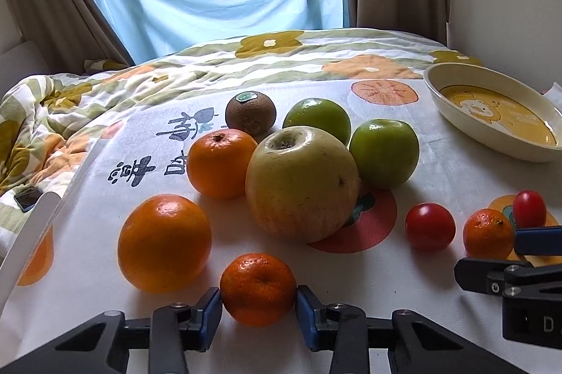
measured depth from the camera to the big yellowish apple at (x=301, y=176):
0.158 meters
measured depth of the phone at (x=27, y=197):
0.646 meters
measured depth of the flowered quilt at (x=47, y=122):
0.815 meters
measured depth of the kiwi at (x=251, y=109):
0.260 meters
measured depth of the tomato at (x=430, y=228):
0.159 meters
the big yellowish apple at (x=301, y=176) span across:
0.065 meters
